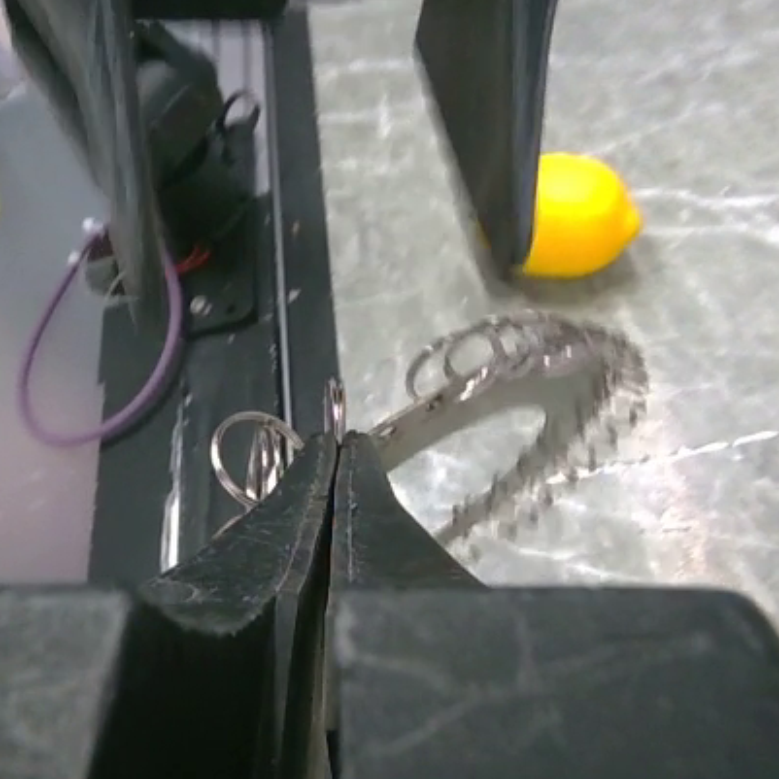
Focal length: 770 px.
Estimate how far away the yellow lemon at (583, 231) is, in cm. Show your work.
Actual span ≈ 6.3 cm
Opposite edges: (577, 277), (595, 159)
Span in pixels = √((595 − 577)² + (277 − 159)²) = 119 px
Distance from the camera = focal length × actual span ÷ span in pixels = 770 × 6.3 ÷ 119 = 40.8 cm
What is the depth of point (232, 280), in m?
0.512
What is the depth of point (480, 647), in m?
0.032
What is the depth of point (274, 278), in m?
0.515
